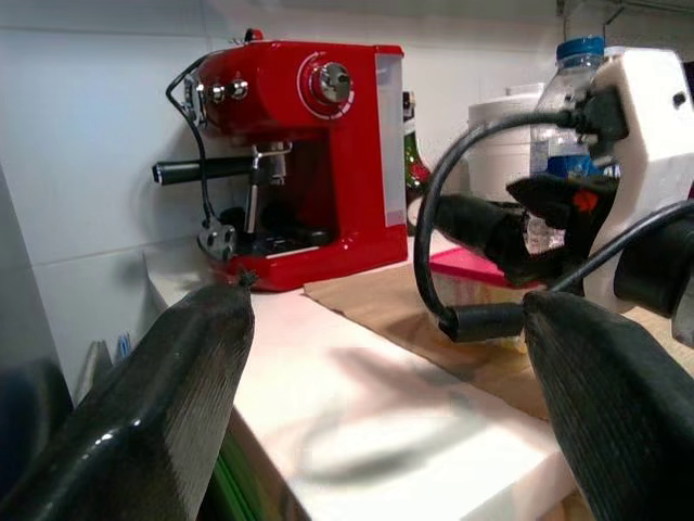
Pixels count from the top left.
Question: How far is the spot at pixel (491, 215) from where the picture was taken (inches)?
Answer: 9.1

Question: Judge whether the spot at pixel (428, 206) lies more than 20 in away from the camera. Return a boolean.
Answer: False

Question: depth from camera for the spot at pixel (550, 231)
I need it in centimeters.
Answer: 25.2

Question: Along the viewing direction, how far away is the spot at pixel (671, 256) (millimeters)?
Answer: 173

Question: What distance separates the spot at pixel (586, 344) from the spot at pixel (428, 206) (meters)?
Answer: 0.120

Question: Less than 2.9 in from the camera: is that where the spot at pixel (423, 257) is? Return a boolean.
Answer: False

